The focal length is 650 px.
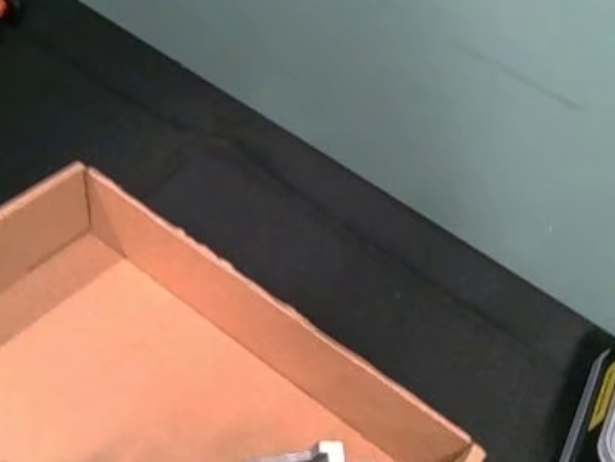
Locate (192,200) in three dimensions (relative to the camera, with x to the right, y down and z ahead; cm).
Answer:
(-5.9, -1.5, 33.0)

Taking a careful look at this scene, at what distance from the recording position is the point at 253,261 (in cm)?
31.3

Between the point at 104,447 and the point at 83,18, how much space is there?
285 mm

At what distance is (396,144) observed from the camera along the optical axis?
0.690 metres

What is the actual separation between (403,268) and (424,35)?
34.0 cm

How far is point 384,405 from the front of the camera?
246 millimetres

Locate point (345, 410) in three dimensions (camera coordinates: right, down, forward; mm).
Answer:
(15, 73, 262)

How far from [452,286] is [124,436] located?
174mm

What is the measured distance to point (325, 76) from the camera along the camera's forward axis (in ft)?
2.280

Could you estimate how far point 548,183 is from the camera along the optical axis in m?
0.609

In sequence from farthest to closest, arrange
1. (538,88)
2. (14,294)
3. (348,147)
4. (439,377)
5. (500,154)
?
1. (348,147)
2. (500,154)
3. (538,88)
4. (439,377)
5. (14,294)

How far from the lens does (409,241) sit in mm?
341

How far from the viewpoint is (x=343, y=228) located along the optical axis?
13.32 inches

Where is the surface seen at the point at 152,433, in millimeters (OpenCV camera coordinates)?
(-60, 78, 245)

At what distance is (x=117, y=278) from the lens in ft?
0.945

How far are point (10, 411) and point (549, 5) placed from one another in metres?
0.482

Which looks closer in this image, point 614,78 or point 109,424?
point 109,424

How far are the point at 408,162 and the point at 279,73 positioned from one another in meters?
0.178

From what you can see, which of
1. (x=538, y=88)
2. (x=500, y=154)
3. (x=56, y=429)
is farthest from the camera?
(x=500, y=154)

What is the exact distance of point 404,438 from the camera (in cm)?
25.0

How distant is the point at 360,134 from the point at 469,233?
0.158 m

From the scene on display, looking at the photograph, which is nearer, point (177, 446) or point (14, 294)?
point (177, 446)

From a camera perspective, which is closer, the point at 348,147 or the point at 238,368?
the point at 238,368
